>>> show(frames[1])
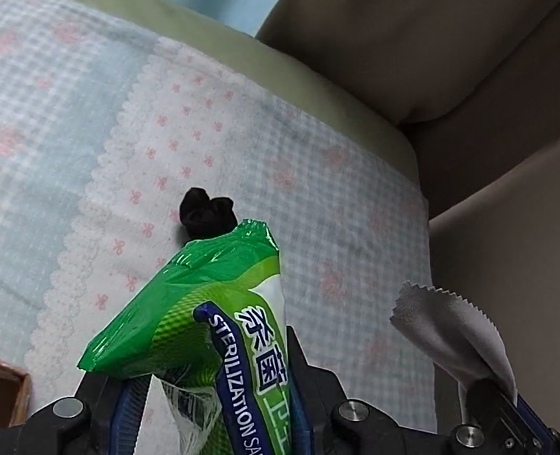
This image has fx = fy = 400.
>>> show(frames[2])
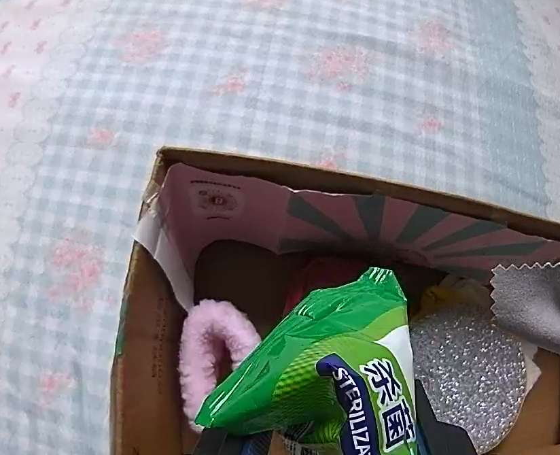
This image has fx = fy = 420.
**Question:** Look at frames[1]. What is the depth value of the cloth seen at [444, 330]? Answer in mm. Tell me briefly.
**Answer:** About 160 millimeters.

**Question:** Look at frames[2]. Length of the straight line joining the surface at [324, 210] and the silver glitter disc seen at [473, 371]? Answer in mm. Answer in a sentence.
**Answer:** My estimate is 148 millimeters.

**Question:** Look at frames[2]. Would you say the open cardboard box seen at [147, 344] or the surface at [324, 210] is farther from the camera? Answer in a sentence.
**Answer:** The surface at [324, 210] lies farther out.

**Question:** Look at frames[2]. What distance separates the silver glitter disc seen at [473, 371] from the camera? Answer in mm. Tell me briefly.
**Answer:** 244 millimeters, roughly.

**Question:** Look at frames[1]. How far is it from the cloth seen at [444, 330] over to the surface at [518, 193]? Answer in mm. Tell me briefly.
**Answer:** About 715 millimeters, straight-line.

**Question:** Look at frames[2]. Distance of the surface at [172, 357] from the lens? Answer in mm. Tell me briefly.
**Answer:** Roughly 222 millimeters from the viewpoint.

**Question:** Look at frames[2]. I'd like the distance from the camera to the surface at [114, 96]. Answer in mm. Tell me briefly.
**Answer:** 312 millimeters or so.

